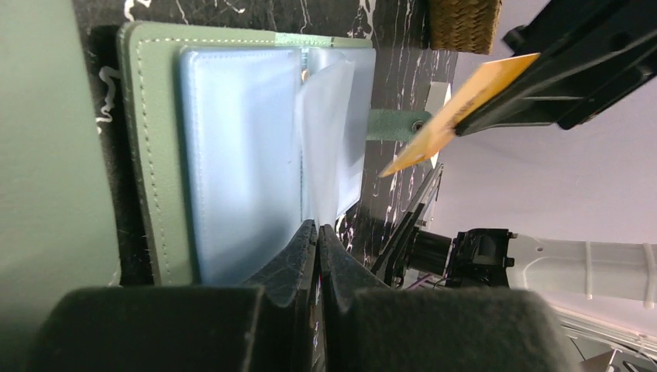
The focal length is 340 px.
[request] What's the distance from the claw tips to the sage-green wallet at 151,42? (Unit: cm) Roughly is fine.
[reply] The separation between the fingertips and the sage-green wallet at 151,42 measures 10cm.
